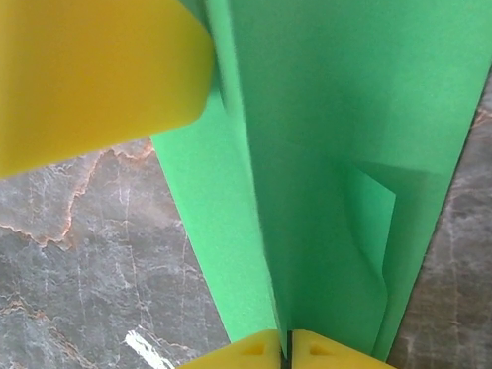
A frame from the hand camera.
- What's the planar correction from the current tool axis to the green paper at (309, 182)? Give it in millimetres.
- right 4 millimeters, up 39 millimeters
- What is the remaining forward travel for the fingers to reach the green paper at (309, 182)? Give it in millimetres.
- roughly 10 millimeters
